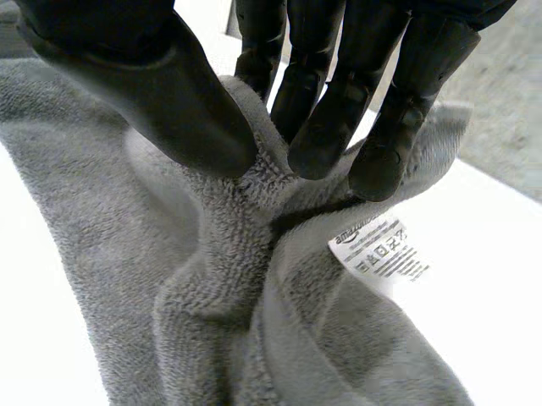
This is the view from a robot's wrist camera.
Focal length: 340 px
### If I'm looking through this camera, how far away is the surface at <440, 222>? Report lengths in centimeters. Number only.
42.0

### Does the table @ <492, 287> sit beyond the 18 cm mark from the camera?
Yes

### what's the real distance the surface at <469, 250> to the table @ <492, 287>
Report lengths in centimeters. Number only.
5.3

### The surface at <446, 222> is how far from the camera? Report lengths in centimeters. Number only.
42.5

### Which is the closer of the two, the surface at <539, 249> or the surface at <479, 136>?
surface at <539, 249>

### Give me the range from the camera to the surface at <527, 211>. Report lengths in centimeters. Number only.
52.0

